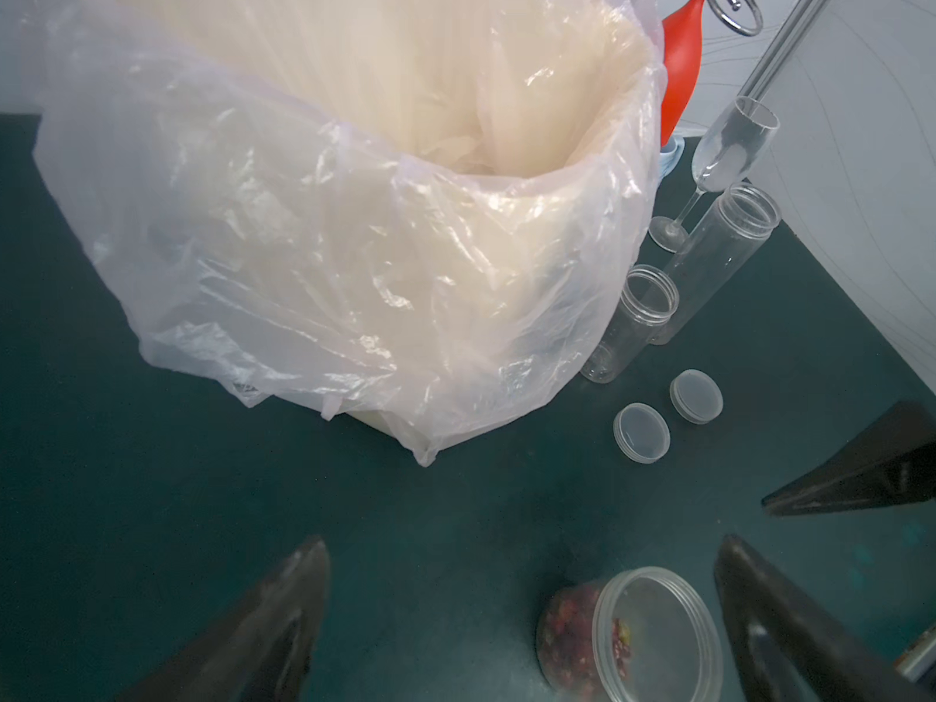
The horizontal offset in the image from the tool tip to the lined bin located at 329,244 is 5.3 centimeters to the left.
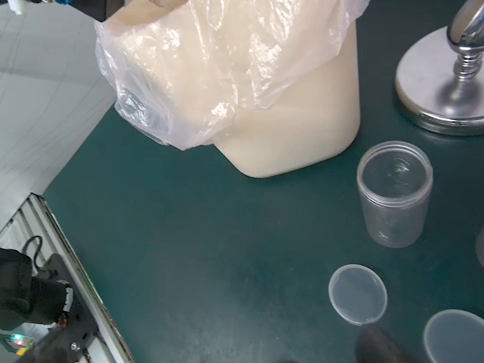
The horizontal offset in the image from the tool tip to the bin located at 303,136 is 10.4 centimeters to the right.
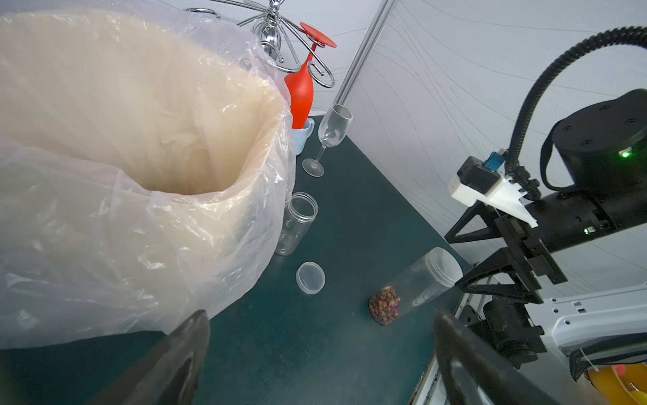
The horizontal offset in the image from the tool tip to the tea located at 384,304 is 11.9 centimeters to the right.
